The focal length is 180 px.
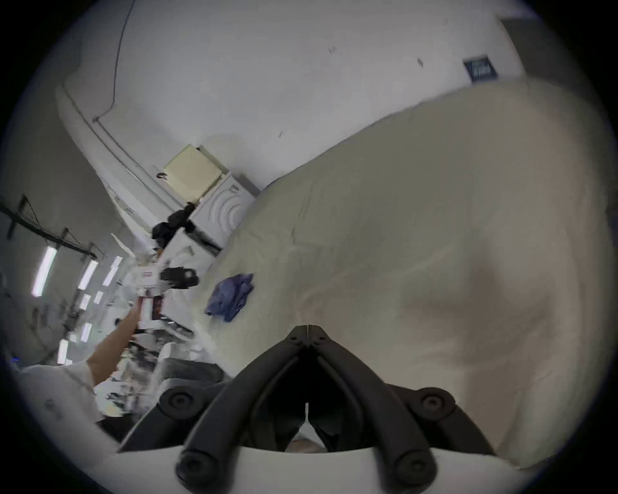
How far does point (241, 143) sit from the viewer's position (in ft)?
4.149

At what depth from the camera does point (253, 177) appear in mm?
1542

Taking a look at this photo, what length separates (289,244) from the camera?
550 mm

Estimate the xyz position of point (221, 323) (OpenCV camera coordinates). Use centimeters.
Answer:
(-29.9, 25.8, 54.3)

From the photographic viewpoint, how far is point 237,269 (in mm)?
720

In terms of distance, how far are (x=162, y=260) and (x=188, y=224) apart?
0.347 metres

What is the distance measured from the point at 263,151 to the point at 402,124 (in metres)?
1.042

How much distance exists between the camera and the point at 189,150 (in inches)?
49.75

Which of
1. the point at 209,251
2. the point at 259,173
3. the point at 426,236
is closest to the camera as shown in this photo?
the point at 426,236

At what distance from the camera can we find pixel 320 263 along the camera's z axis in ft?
1.332

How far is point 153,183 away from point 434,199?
2.486 m

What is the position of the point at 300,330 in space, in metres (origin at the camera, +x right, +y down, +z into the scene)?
(-0.005, 0.049, 0.101)

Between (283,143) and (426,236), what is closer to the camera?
(426,236)

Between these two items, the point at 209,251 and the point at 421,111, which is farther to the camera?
the point at 209,251

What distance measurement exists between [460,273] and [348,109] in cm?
103.4

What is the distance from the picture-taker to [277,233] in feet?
2.171

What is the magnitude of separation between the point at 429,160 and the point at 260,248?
0.623 meters

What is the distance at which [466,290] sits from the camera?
181 millimetres

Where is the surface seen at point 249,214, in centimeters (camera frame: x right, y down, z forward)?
(-40.6, -22.6, 120.1)

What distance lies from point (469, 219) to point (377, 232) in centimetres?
18.1

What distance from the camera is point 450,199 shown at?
0.890ft

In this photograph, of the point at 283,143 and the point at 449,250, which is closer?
the point at 449,250

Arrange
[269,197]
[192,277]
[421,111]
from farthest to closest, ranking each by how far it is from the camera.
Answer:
[269,197] → [421,111] → [192,277]
